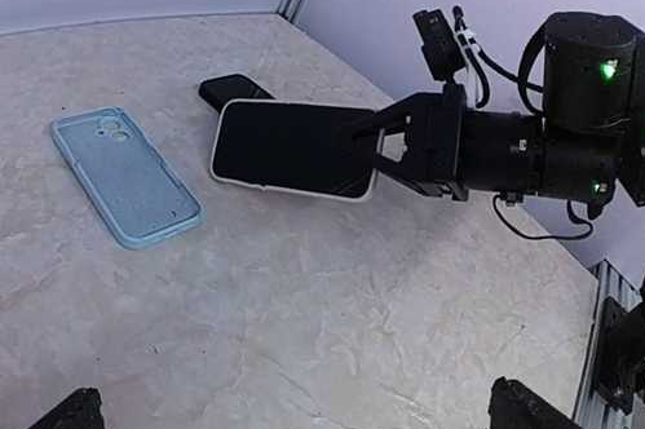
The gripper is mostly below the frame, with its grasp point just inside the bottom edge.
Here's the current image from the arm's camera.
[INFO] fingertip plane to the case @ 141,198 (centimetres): 24.9
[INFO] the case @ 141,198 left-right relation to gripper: left
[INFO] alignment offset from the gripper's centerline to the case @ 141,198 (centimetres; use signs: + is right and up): -11.8, -7.3
